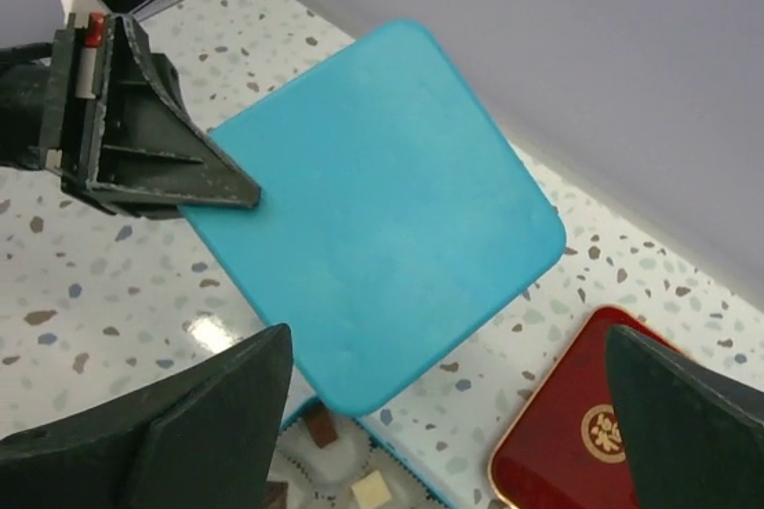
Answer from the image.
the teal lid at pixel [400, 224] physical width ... 18 centimeters
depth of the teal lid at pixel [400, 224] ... 32 centimeters
